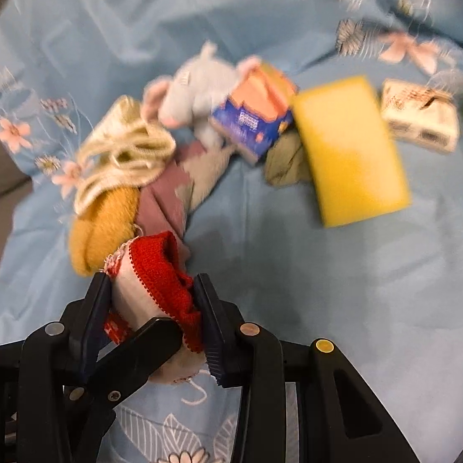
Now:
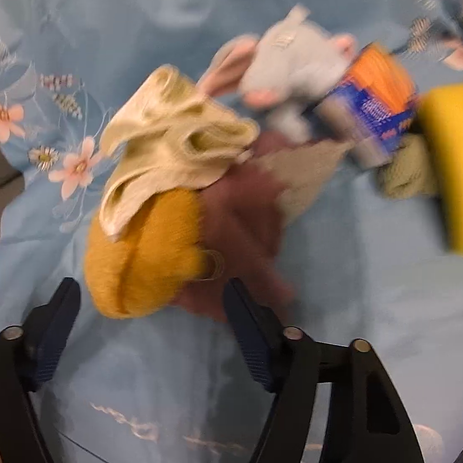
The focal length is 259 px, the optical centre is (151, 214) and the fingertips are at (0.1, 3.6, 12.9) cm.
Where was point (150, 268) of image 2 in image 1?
[101, 237]
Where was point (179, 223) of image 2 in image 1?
[119, 208]
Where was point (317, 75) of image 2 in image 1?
[212, 100]
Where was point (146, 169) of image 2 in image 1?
[101, 174]
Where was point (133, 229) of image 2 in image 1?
[93, 213]
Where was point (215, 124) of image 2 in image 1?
[135, 143]
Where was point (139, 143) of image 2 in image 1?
[107, 155]
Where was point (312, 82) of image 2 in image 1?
[209, 105]
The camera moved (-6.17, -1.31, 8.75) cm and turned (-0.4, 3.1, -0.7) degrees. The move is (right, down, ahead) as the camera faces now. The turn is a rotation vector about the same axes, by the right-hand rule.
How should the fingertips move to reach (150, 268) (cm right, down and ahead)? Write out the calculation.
In image 1: (101, 237)
Lens distortion: small
Corrected for the turn = (101, 237) rotated by (0.4, -3.1, 0.7) degrees = (86, 235)
Parallax in x = 86 - 150 = -64 px
Pixels from centre = 86 - 151 = -65 px
Depth = (focal length × move right - pixels from centre × move ahead) / parallax = (259 × (-6.17) - (-65) × 8.75) / (-64) = (-1598.03 - (-568.75)) / (-64) = -1029.28 / (-64) = 16.1 cm
Right of the camera = (x - centre x) × depth / focal length = (150 - 151) × 16.1 / 259 = -0.1 cm
Down from the camera = (y - centre y) × depth / focal length = (268 - 214) × 16.1 / 259 = 3.4 cm
Offset = (right, down, depth) - fingertips = (-0.1, 3.4, 16.1) - (0.1, 3.6, 12.9) = (-0.2, -0.2, 3.2) cm
Would the fingertips close on that exact spot? no
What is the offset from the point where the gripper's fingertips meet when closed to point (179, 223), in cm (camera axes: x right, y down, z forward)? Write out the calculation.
In image 1: (119, 208)
Lens distortion: small
Corrected for the turn = (119, 208) rotated by (0.4, -3.1, 0.7) degrees = (105, 206)
Parallax in x = 105 - 179 = -74 px
Pixels from centre = 105 - 151 = -46 px
Depth = (focal length × move right - pixels from centre × move ahead) / parallax = (259 × (-6.17) - (-46) × 8.75) / (-74) = (-1598.03 - (-402.5)) / (-74) = -1195.53 / (-74) = 16.2 cm
Right of the camera = (x - centre x) × depth / focal length = (179 - 151) × 16.2 / 259 = 1.8 cm
Down from the camera = (y - centre y) × depth / focal length = (223 - 214) × 16.2 / 259 = 0.6 cm
Offset = (right, down, depth) - fingertips = (1.8, 0.6, 16.2) - (0.1, 3.6, 12.9) = (1.7, -3.0, 3.3) cm
Would the fingertips close on that exact spot? no
